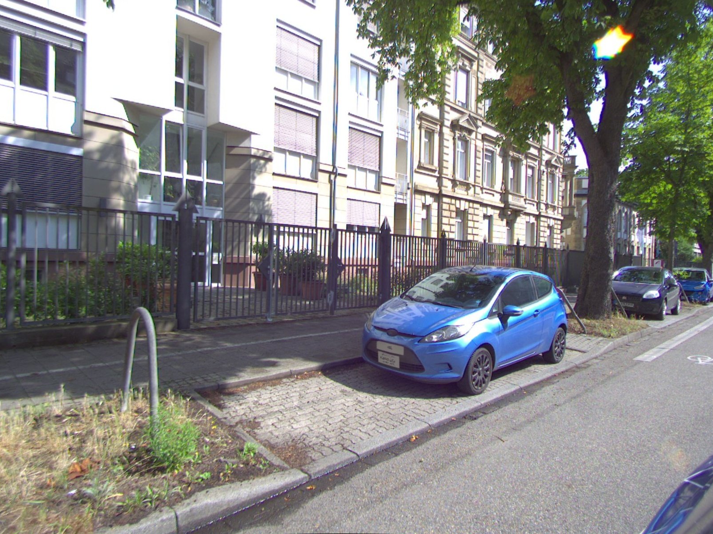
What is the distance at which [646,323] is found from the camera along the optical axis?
10744 mm

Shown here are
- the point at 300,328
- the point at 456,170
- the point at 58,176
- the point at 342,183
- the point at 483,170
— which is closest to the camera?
the point at 300,328

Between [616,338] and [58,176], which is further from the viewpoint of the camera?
[58,176]

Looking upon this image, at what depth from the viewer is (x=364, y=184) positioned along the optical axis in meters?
19.6

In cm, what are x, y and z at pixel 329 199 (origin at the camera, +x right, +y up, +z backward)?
(-112, 263, -1783)

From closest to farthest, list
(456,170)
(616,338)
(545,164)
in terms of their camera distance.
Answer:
(616,338)
(456,170)
(545,164)

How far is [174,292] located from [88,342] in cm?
158

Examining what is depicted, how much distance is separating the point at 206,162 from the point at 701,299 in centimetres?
1982

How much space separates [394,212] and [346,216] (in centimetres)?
415

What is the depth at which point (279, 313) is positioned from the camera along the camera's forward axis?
922cm

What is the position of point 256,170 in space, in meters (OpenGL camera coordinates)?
(-3.54, 3.26, -15.39)

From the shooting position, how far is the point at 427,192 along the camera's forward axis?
22507 mm

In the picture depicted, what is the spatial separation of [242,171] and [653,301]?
43.1 ft

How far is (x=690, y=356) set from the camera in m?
7.73

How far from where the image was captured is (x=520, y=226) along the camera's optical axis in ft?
99.0

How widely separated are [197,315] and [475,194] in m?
20.8

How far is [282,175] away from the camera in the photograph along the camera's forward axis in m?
16.2

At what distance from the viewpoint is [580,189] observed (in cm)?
4376

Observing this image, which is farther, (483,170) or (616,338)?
(483,170)

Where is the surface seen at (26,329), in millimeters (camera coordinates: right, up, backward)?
(-4598, -845, -6025)

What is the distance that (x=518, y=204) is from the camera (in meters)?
28.7

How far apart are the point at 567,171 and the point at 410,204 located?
19.7 m

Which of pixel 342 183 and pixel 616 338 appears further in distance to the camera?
pixel 342 183
